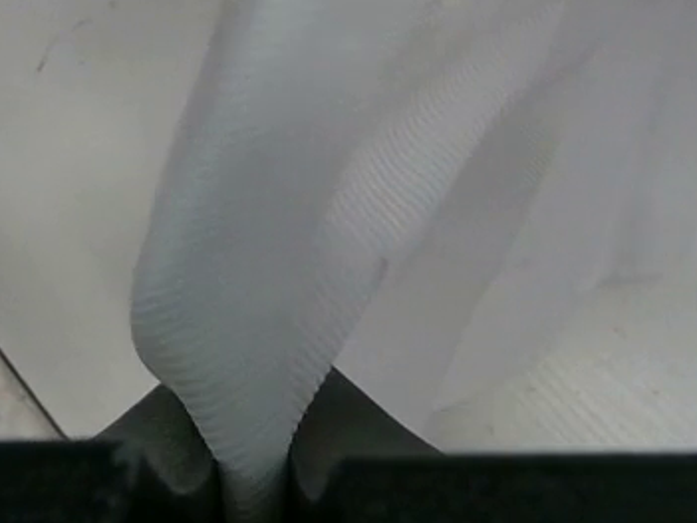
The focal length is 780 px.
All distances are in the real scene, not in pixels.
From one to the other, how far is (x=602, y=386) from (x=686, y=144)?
11.8cm

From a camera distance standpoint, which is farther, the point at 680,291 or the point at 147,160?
the point at 147,160

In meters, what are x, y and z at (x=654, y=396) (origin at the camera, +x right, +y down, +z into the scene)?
(0.130, 0.057, 0.353)

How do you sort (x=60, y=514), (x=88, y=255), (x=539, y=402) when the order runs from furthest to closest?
1. (x=88, y=255)
2. (x=539, y=402)
3. (x=60, y=514)

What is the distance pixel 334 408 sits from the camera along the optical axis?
0.09m

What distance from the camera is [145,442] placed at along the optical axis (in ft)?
0.26

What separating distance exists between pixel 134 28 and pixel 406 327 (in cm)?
22.6

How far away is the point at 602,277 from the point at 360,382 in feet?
0.39

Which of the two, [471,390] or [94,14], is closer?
[471,390]

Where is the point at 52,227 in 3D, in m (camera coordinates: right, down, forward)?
(-0.157, -0.018, 0.400)

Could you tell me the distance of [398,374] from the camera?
14.15 inches

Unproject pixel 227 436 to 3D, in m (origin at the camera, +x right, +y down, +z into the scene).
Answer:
(-0.013, 0.018, 0.082)

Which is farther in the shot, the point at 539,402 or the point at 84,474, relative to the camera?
the point at 539,402

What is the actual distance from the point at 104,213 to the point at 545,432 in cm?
23.8

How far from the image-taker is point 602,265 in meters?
0.36

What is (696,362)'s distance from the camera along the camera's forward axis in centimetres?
35.5

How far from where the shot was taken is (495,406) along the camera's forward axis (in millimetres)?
357

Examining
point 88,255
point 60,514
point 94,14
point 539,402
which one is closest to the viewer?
point 60,514

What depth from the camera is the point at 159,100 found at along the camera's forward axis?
1.351 ft

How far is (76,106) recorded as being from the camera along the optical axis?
0.42m

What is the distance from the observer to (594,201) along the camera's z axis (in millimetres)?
369

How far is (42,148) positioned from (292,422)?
1.219 ft

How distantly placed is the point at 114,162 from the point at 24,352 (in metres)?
0.11
